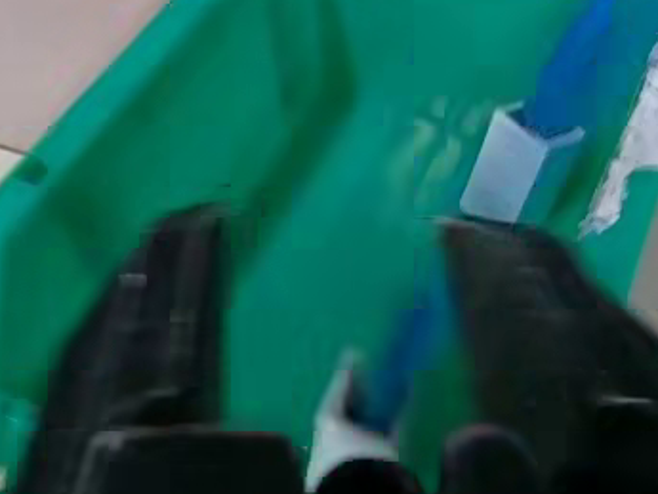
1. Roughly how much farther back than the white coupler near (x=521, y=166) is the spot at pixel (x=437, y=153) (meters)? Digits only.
0.063
